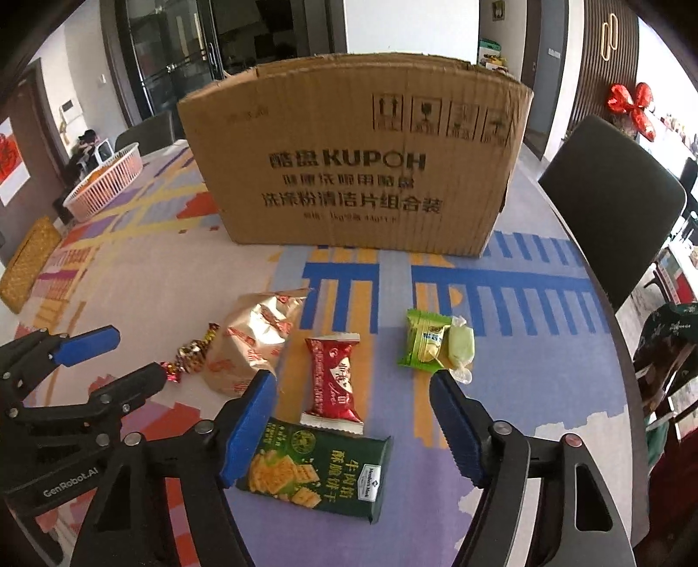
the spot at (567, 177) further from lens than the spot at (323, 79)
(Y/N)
Y
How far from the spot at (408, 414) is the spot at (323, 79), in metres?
0.199
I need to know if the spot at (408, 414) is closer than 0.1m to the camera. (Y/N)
N
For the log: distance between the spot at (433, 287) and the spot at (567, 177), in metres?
0.635
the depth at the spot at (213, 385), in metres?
0.156
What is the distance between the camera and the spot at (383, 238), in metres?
0.212
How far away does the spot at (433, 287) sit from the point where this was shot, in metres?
0.201
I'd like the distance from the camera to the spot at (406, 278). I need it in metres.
0.208
